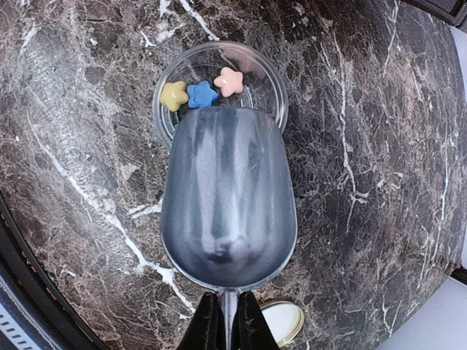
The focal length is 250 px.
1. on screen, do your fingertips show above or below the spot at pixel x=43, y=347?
above
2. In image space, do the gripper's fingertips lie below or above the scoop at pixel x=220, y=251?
below
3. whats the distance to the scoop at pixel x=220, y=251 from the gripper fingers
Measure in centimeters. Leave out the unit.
2.2
